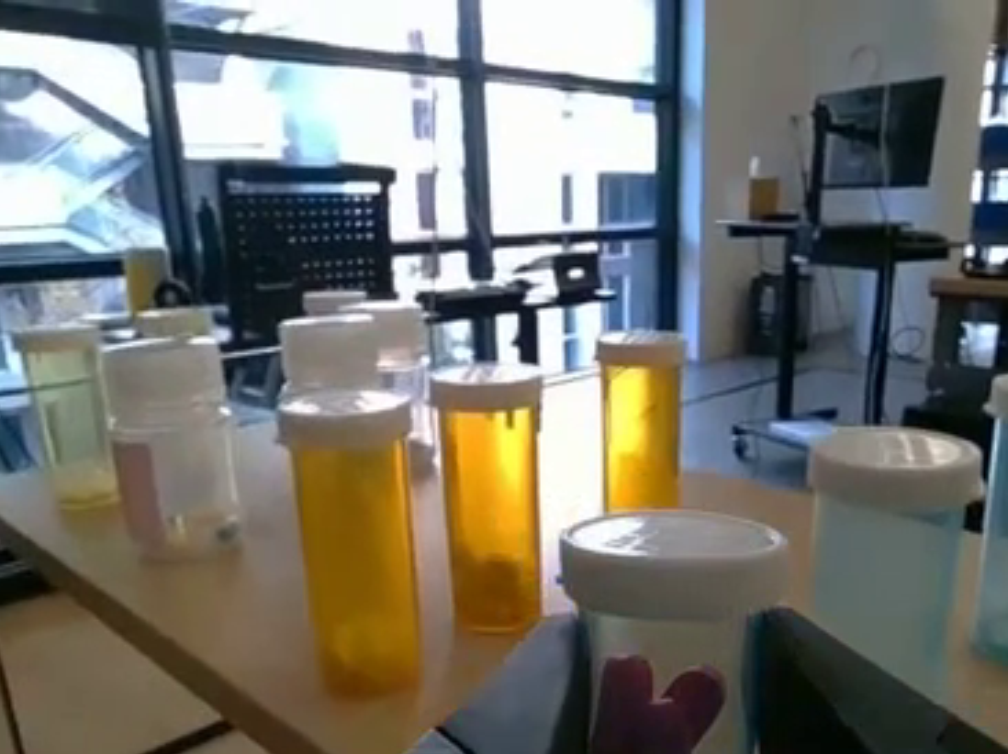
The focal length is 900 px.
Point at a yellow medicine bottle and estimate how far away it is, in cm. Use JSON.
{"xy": [483, 394], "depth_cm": 19.9}
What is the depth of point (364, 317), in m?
0.308
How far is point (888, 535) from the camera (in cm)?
13.9
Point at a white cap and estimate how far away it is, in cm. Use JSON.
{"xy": [673, 562], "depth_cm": 9.1}
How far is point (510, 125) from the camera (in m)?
4.277
